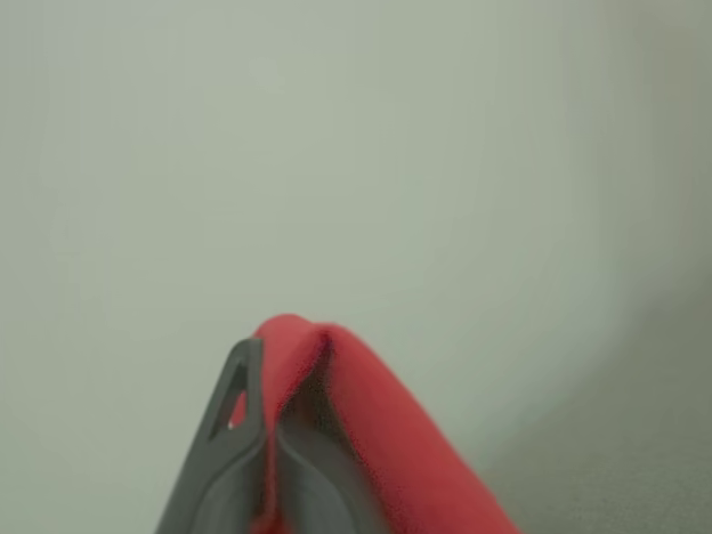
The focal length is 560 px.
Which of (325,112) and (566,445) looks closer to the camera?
(566,445)

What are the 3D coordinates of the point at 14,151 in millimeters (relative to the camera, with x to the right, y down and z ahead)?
(-402, -138, 617)

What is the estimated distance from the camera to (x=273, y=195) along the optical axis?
81.6 cm

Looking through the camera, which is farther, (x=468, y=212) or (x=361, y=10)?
(x=468, y=212)

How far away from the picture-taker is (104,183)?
0.678 m

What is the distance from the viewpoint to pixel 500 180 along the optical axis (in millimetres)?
1068

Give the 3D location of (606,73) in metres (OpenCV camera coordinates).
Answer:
(0.511, -0.399, 1.249)

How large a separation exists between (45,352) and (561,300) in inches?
36.62

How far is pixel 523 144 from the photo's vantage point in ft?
3.612

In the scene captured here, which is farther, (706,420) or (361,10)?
(361,10)

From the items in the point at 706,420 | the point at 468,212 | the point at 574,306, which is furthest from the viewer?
the point at 574,306

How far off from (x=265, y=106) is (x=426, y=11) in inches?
13.89

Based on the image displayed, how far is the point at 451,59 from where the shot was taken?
39.41 inches

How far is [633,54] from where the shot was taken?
1.308m

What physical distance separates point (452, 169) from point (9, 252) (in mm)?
706

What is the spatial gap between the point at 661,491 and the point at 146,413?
0.572m

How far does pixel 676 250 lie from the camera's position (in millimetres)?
1379

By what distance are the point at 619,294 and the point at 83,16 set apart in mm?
1123

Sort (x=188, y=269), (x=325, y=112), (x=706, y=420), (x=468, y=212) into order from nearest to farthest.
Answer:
(x=706, y=420) → (x=188, y=269) → (x=325, y=112) → (x=468, y=212)

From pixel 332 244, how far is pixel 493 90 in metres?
0.438

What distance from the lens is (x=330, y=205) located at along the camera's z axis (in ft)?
2.859

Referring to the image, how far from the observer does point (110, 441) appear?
0.675 metres

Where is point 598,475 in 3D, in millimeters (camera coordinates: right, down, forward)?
(244, 213, 607)
